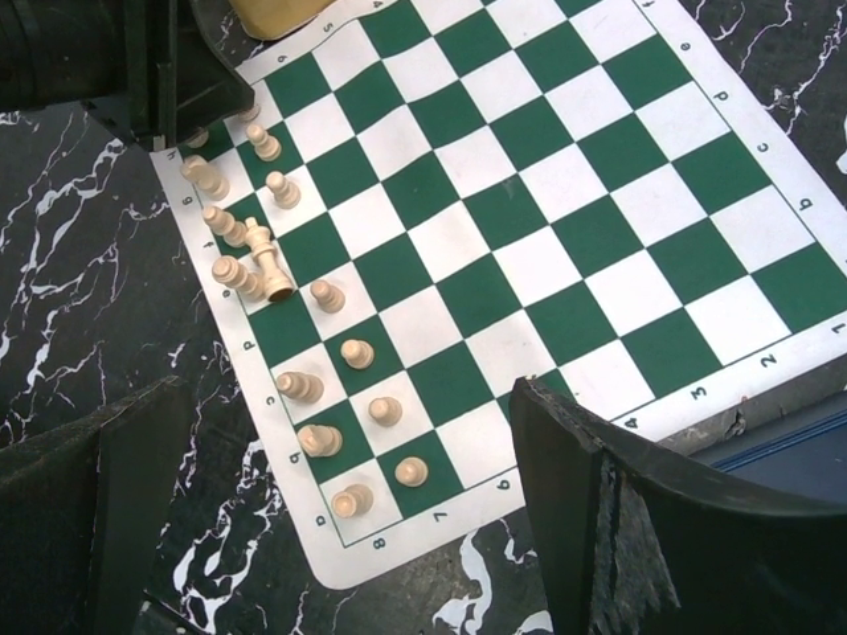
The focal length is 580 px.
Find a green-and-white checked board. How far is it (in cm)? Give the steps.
Pixel: (568, 218)
Opposite edges: (229, 349), (754, 99)
Size in pixels = sqrt((754 - 229)^2 + (349 - 99)^2) = 581 px
Physical size ≈ 33.2 cm
Depth = focal length * physical size / size in pixels = 580 * 33.2 / 581 = 33.1 cm
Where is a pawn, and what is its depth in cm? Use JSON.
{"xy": [279, 185], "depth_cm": 34.1}
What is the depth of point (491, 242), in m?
0.329
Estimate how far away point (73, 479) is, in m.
0.091
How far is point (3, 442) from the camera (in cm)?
37.7
